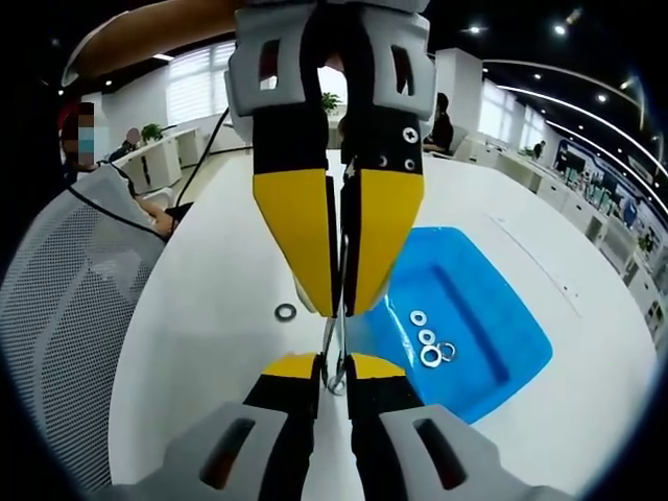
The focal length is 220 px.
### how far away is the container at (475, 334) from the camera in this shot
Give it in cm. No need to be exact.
It's about 17 centimeters away.

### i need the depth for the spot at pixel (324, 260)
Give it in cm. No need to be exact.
7 centimeters from the camera.

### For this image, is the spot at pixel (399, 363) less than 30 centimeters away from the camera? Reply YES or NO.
YES

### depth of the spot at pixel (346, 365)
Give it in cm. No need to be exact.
Close to 9 centimeters.

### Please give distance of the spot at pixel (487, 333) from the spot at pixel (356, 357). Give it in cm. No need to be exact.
My estimate is 15 centimeters.

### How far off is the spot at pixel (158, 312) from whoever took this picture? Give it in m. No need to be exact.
It's 0.16 meters away.

